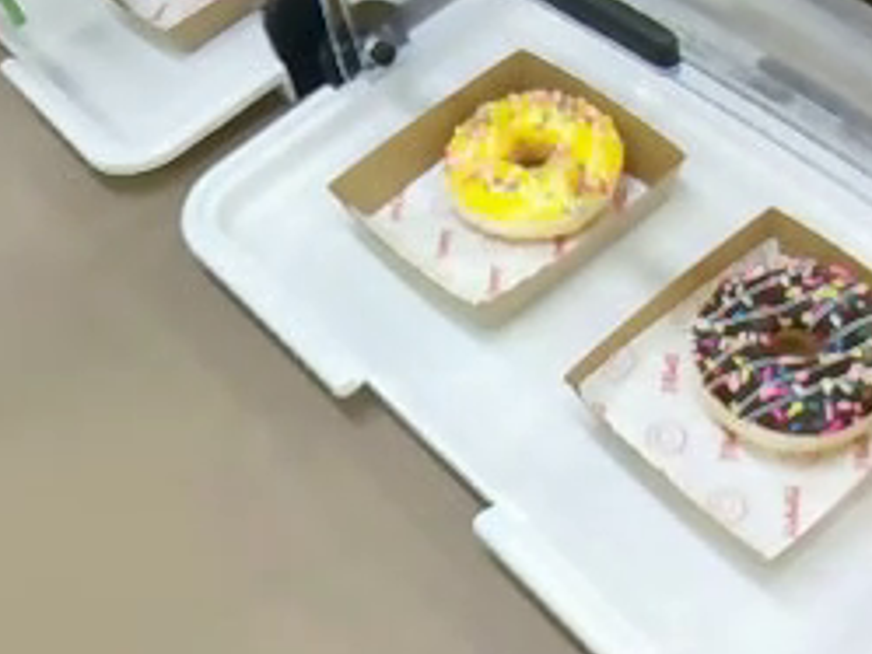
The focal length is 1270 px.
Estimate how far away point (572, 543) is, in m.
0.535
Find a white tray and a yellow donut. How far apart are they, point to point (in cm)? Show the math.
White tray: at (796, 645), depth ≈ 47.7 cm
Yellow donut: at (534, 166), depth ≈ 64.6 cm
Difference across the image ≈ 23.4 cm
Depth difference = 64.6 - 47.7 = 16.9 cm
Total distance = √(difference across the image² + depth difference²) = √(23.4² + 16.9²) = 28.9 cm
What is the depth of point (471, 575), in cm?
55.4
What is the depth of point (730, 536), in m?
0.511
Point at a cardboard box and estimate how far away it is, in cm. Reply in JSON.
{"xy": [485, 271], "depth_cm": 62.8}
